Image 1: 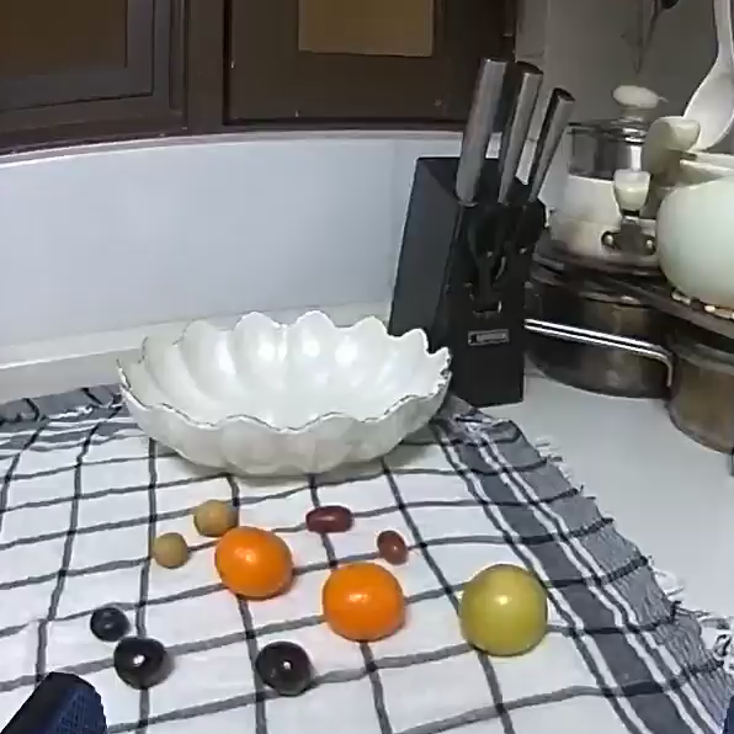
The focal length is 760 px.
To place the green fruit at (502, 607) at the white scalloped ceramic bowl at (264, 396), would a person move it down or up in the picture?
up
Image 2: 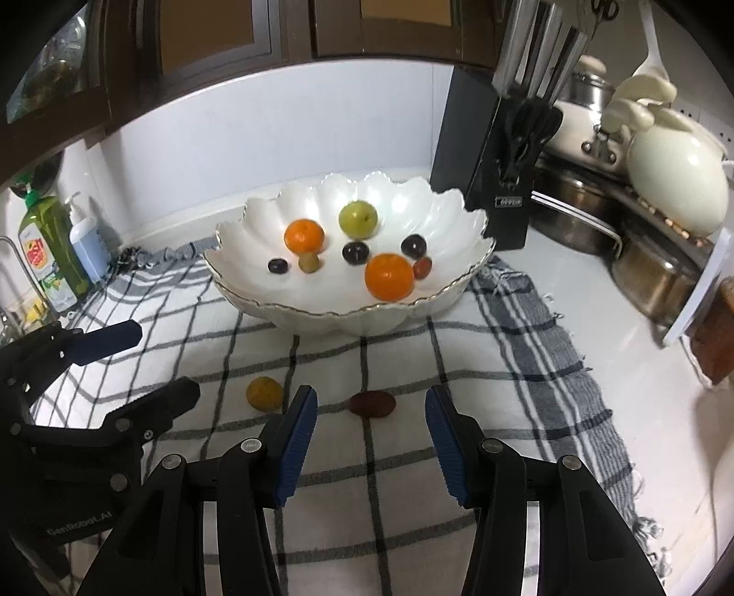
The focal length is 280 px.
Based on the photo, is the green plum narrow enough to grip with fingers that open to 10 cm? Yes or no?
Yes.
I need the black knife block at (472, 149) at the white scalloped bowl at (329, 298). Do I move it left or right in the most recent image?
left
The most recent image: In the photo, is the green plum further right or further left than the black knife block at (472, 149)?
left
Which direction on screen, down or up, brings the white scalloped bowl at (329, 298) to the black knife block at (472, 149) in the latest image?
up
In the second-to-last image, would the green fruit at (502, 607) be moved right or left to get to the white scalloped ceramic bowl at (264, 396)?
left
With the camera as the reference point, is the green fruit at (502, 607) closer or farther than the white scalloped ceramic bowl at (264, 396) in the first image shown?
closer
